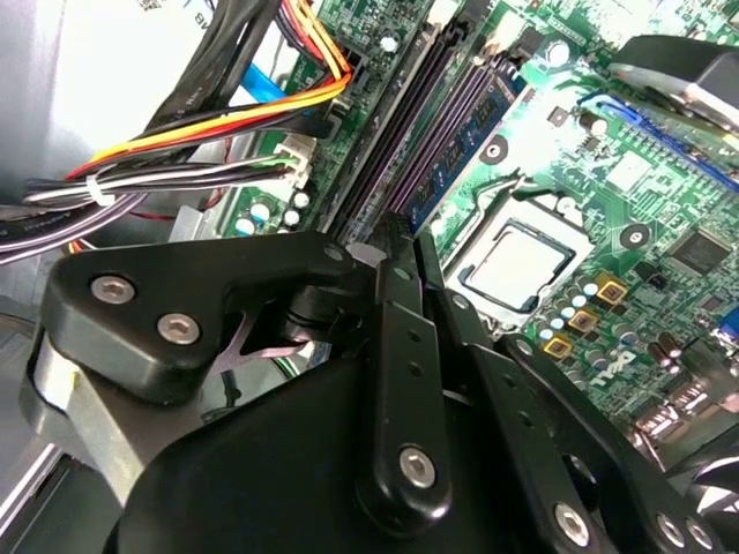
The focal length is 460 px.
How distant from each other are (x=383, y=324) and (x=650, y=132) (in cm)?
13.1

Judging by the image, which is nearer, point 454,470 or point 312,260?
point 454,470

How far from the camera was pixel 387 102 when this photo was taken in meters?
0.157

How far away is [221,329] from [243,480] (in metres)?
0.027

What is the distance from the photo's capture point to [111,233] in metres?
0.217

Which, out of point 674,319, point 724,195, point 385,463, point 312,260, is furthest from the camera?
point 674,319

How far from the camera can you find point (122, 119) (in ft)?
0.634

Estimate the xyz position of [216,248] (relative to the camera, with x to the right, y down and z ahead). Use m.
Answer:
(-0.032, -0.005, 0.097)

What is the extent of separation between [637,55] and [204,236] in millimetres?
178

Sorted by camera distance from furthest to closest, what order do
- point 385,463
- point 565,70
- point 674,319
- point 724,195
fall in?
point 674,319 → point 724,195 → point 565,70 → point 385,463

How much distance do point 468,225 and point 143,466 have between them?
6.15 inches

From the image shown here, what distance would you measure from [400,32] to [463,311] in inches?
3.88

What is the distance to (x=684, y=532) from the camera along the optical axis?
81 mm

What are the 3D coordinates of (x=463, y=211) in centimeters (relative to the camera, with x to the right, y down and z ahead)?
(4.0, -2.6, 19.1)

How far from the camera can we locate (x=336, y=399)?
8.1 cm

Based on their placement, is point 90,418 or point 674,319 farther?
point 674,319

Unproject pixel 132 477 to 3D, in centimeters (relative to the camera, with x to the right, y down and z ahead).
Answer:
(-3.4, 2.9, 6.5)

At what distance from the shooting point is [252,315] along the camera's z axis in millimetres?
105

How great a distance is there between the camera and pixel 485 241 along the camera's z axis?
19.3cm

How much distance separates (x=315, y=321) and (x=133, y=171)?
0.229ft

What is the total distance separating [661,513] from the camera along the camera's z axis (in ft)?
0.272

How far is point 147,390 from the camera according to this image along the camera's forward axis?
0.070m

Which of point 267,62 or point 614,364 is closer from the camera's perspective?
point 267,62
